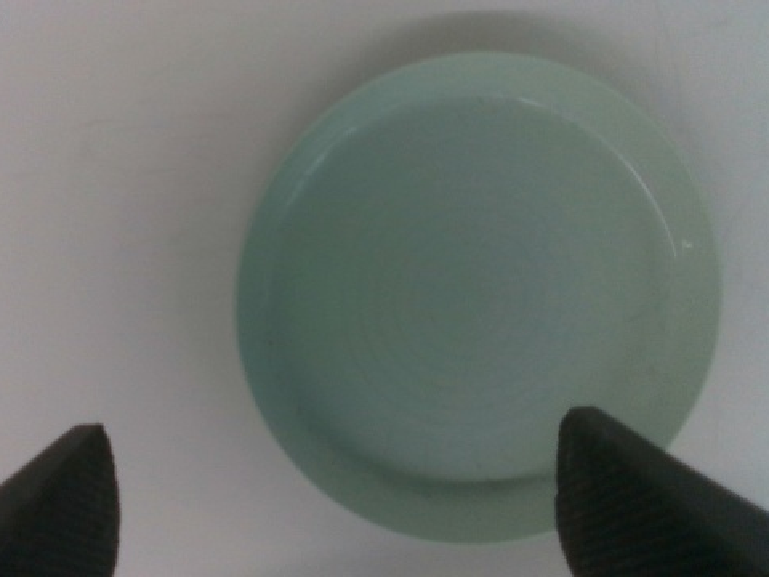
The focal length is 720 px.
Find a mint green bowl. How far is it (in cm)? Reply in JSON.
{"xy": [479, 278], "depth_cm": 28.9}
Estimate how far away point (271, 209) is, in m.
0.284
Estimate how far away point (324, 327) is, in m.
0.288
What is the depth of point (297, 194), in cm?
28.5
